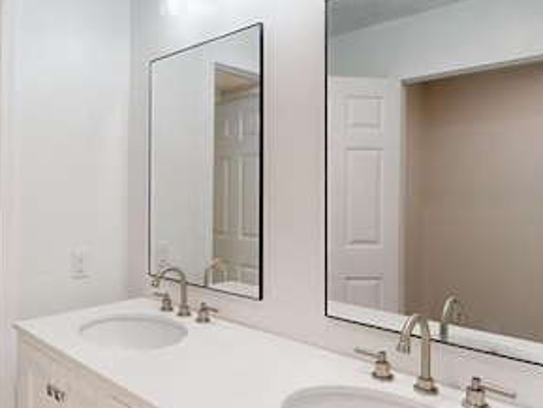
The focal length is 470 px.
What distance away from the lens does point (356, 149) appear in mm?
1416

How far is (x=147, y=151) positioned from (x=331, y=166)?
0.92 metres

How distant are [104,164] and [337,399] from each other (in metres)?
1.38

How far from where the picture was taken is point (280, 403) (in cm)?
108

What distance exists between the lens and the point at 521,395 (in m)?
1.14

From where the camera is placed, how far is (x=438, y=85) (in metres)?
1.30

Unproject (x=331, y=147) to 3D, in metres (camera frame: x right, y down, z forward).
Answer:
(0.17, -0.17, 1.44)

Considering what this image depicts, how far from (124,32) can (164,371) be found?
155 cm

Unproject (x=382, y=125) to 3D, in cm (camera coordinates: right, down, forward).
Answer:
(30, -23, 139)

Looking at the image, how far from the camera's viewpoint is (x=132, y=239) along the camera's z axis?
208 centimetres

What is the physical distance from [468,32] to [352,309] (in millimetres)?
794

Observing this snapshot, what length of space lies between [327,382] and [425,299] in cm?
34

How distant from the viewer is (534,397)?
113 cm

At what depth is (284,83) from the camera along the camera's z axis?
155 cm

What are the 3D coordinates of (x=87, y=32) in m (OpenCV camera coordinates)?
(-0.81, -0.75, 1.91)

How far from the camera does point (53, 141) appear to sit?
1804 mm

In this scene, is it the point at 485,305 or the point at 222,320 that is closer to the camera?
the point at 485,305

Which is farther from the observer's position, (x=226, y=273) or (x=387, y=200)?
(x=226, y=273)

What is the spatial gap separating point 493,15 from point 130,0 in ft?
5.11

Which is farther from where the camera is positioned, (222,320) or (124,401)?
(222,320)

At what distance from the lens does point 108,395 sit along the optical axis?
1179mm

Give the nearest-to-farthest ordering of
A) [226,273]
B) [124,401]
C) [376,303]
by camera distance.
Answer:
[124,401], [376,303], [226,273]

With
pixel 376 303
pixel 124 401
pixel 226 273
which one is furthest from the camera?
pixel 226 273
